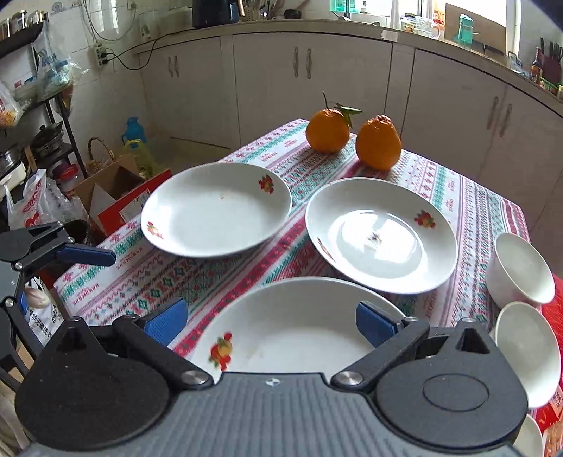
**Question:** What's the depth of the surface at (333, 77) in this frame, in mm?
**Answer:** It's about 911 mm away.

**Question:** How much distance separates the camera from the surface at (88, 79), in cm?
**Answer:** It's roughly 109.3 cm from the lens.

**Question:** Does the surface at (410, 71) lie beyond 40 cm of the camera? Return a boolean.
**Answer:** True

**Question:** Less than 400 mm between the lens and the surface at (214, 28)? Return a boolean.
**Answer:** False

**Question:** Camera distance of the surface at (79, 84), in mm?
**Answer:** It's 1058 mm away.

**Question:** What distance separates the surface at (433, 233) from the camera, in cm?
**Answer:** 28.0 cm, roughly.

